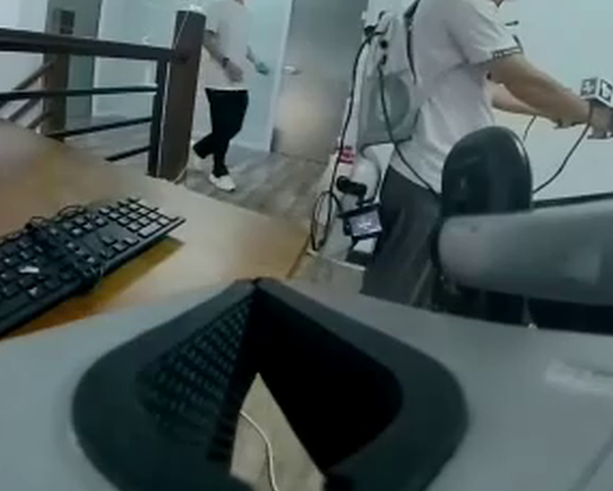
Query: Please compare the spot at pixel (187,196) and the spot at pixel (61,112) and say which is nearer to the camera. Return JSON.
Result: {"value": "spot at pixel (187,196)"}
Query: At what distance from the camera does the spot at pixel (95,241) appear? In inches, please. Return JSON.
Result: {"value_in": 14.0}
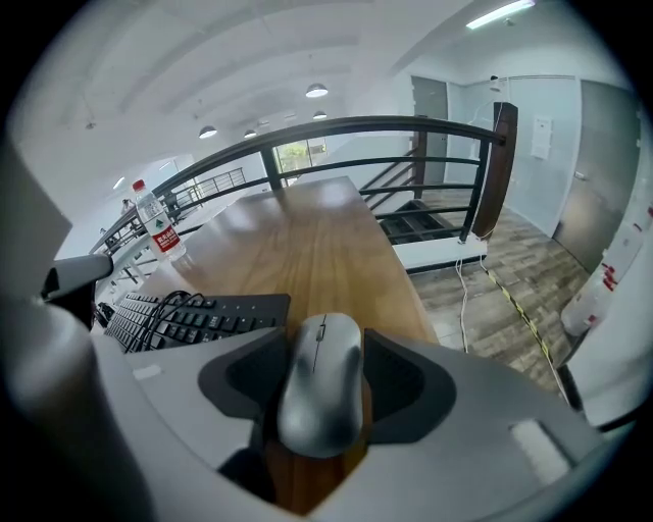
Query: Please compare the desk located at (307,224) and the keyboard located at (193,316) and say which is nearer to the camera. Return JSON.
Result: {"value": "keyboard"}
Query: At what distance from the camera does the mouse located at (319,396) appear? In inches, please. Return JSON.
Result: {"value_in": 2.7}
